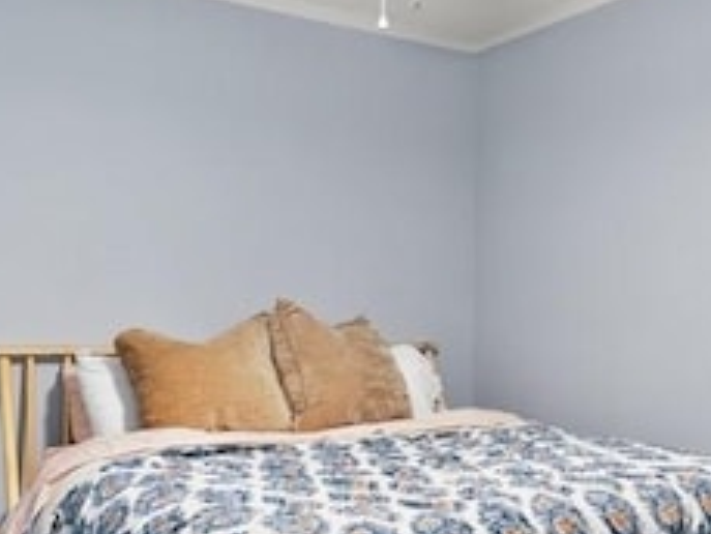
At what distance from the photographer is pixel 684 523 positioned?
2.21 m

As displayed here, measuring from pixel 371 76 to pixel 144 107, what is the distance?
991 millimetres

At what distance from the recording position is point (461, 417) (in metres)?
3.65

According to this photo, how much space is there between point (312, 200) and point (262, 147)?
29cm

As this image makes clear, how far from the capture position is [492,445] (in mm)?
3112

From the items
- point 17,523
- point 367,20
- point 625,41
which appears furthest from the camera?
point 367,20

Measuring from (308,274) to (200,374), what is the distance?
2.99 ft

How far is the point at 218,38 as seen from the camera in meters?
4.23

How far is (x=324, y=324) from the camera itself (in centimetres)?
404

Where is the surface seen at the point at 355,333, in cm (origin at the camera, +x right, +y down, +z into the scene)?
(2, 26, 391)

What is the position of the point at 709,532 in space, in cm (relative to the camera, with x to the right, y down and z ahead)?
(86, 65, 223)

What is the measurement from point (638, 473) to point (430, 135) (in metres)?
2.53

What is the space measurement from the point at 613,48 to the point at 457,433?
1690 mm

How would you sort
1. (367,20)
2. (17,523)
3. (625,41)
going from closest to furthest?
(17,523) < (625,41) < (367,20)

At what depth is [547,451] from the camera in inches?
115

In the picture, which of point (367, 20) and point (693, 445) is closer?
point (693, 445)

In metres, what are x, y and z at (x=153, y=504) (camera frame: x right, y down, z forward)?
(-0.45, 0.56, 2.45)

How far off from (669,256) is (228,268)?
1.77m

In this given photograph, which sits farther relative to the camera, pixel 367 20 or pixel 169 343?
pixel 367 20

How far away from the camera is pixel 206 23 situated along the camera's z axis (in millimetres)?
4205

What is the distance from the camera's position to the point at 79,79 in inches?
157

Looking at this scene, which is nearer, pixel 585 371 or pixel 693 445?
pixel 693 445

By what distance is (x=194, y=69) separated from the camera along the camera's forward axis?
4175mm
